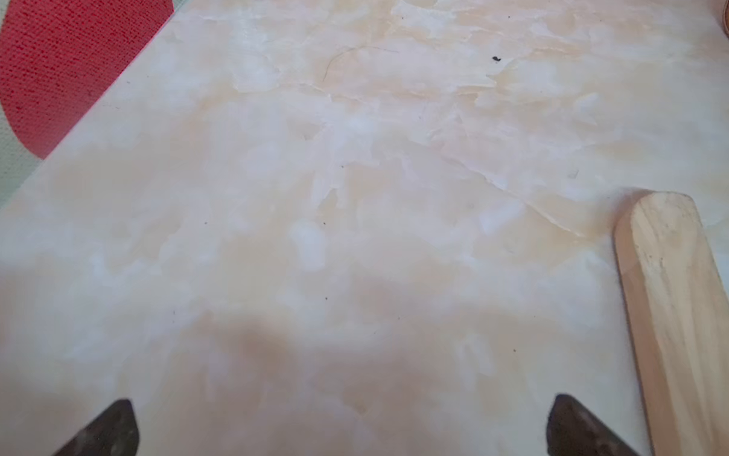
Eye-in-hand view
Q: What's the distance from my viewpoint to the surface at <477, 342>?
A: Roughly 16 centimeters.
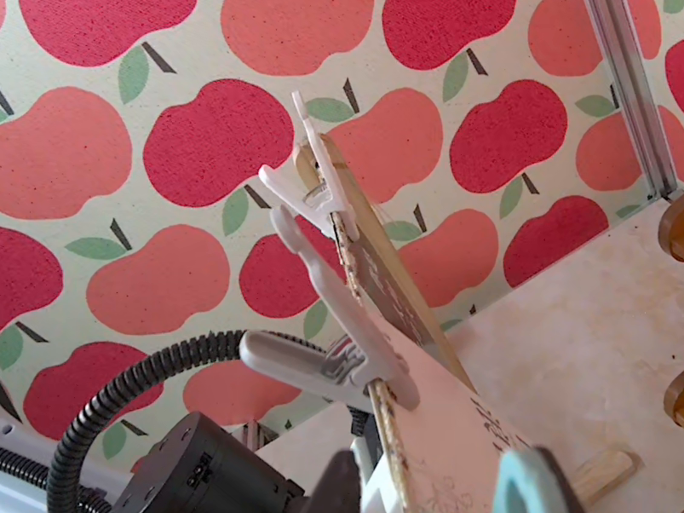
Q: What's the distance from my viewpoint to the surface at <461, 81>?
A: Roughly 75 centimeters.
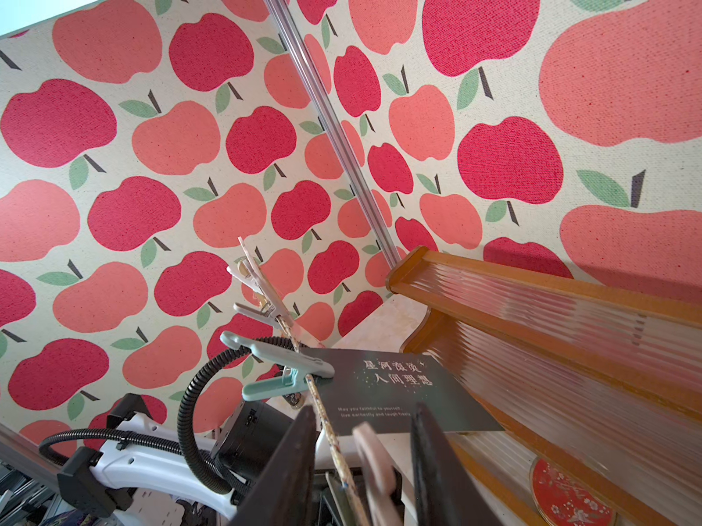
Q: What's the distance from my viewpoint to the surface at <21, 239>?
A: Roughly 65 centimeters.
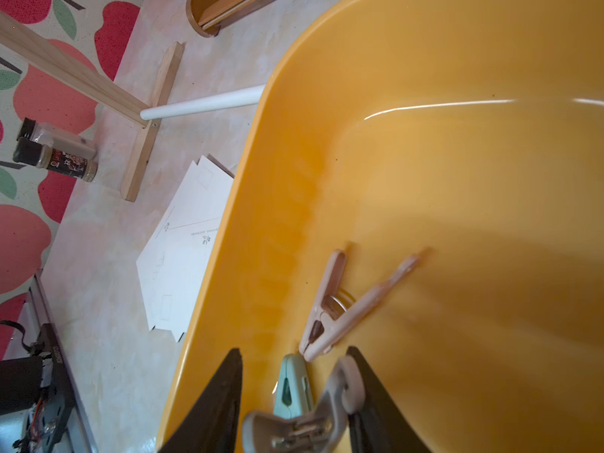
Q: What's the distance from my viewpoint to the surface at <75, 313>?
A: Roughly 37 centimeters.
